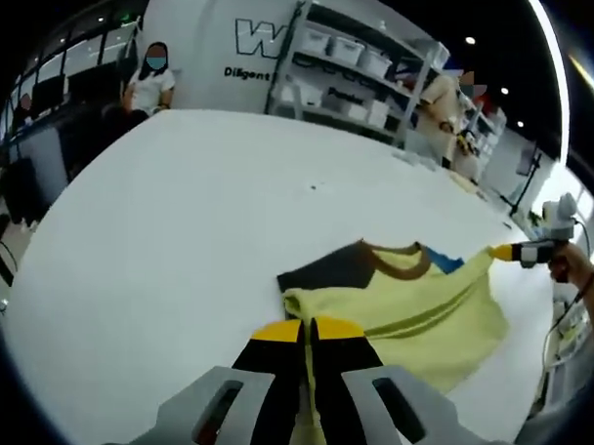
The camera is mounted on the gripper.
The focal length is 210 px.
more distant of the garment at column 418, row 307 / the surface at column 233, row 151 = The surface at column 233, row 151
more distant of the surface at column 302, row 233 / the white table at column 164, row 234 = The surface at column 302, row 233
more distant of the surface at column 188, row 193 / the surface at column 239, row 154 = The surface at column 239, row 154
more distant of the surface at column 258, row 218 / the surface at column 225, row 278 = The surface at column 258, row 218
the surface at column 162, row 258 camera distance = 0.175 meters
